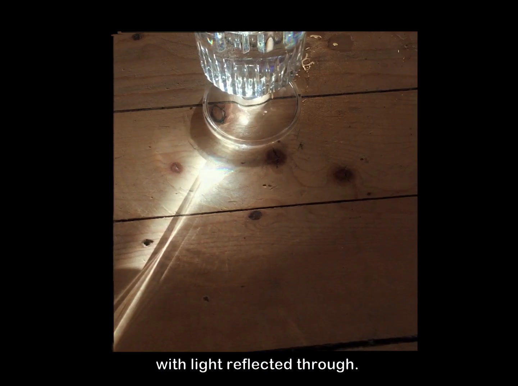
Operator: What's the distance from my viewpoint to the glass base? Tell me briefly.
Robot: The camera is separated from the glass base by 24.5 inches.
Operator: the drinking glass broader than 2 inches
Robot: yes
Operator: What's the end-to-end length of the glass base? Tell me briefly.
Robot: The physical length of the glass base comes to roughly 3.0 inches.
